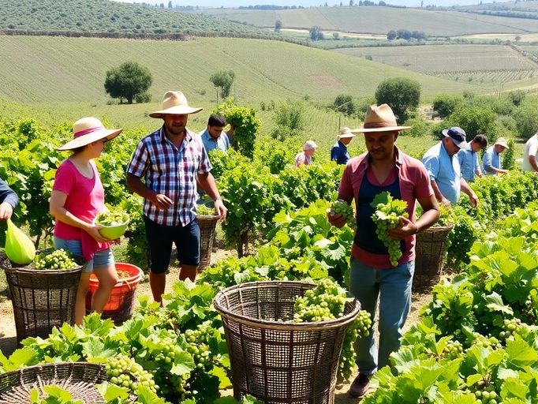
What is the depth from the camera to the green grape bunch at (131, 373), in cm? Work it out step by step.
Opposite edges: (104, 366), (157, 388)
Physical size across the line of sight ≈ 28.9 cm
Apparent size = sqrt((157 - 104)^2 + (388 - 366)^2) = 57 px
Focal length ≈ 640 px
Distance = focal length * physical size / apparent size = 640 * 28.9 / 57 = 324.5 cm
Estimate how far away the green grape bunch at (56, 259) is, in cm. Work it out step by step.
Opposite edges: (32, 265), (79, 265)
Physical size across the line of sight ≈ 40.1 cm
Apparent size = 79 - 32 = 47 px
Distance = focal length * physical size / apparent size = 640 * 40.1 / 47 = 546.0 cm
